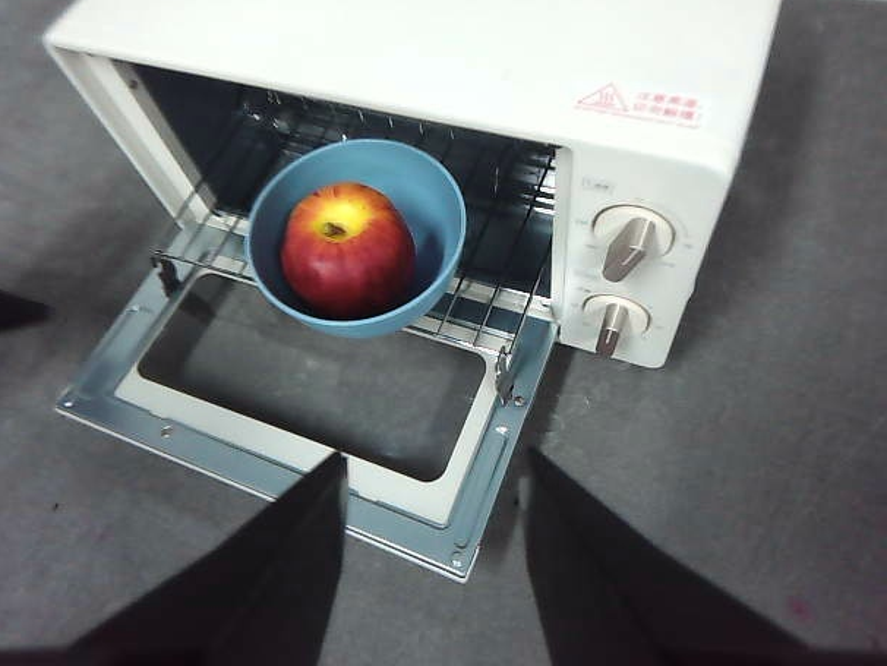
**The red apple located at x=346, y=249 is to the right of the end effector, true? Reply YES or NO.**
NO.

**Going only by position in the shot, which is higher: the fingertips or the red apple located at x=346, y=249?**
The red apple located at x=346, y=249.

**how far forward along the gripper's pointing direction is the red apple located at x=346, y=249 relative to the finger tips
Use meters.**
Approximately 0.219 meters.

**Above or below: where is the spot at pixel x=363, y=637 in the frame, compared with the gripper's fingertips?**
Below.

